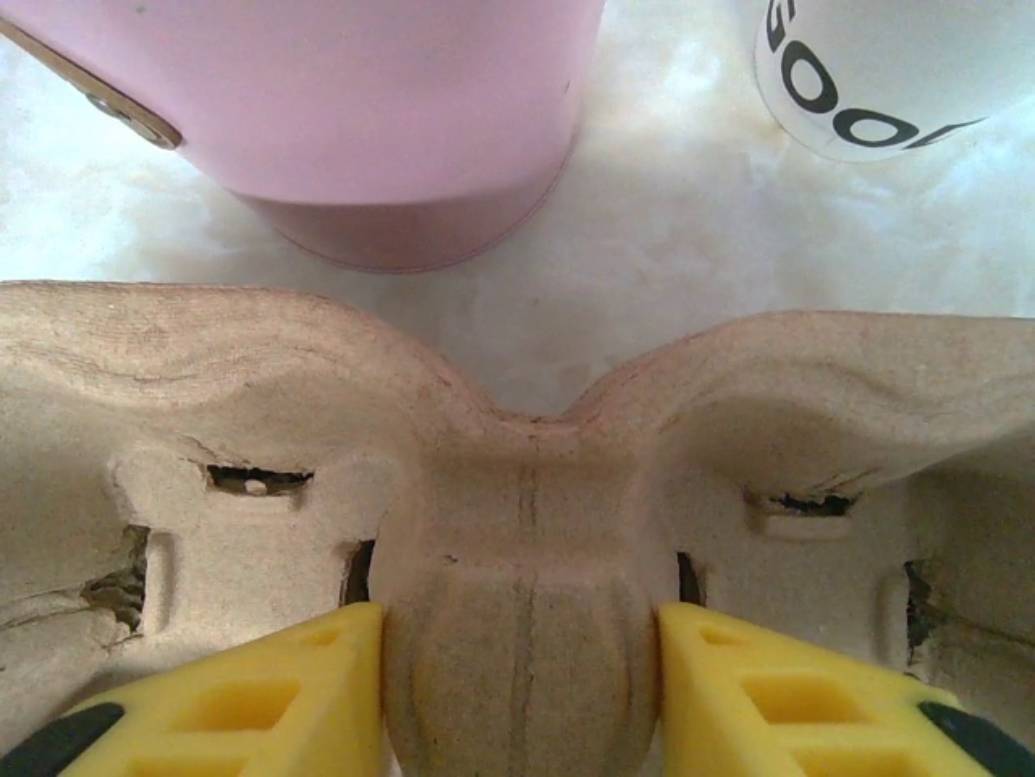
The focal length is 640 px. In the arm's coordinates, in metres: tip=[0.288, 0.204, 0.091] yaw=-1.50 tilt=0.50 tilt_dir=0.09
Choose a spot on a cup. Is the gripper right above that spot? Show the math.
Cup: pixel (878, 80)
Where the gripper would land: (522, 635)
Error right in the image ≈ 0.080 m
Error up in the image ≈ 0.109 m
Image right, in the arm's axes = (cos(yaw), sin(yaw)) = (cos(-1.50), sin(-1.50)) = (0.071, -0.997)
Image up, in the arm's axes = (-sin(yaw), cos(yaw)) = (0.997, 0.071)
Move = error right * image right + error up * image up = 0.080 * (0.071, -0.997) + 0.109 * (0.997, 0.071) = (0.114, -0.072) m
New position = tip + move = (0.288, 0.204) + (0.114, -0.072) = (0.402, 0.132) m
Distance to move = sqrt(0.114^2 + (-0.072)^2) = 0.135 m
Lined up (within 0.02 m)? 0.135 >= 0.02, so no
